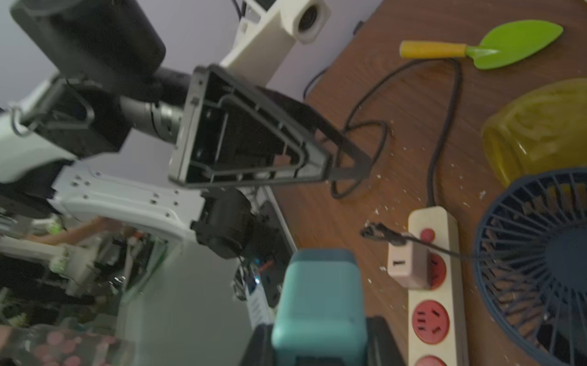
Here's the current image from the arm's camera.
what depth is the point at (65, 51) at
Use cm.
21.5 centimetres or so.

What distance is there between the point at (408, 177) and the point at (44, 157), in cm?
Around 43.6 centimetres, point to point.

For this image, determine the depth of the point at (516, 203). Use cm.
Roughly 21.6 centimetres.

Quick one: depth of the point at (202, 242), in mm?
The camera is 470 millimetres from the point at (202, 242).

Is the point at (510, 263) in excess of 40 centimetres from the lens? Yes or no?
no

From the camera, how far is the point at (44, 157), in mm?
About 365 millimetres.

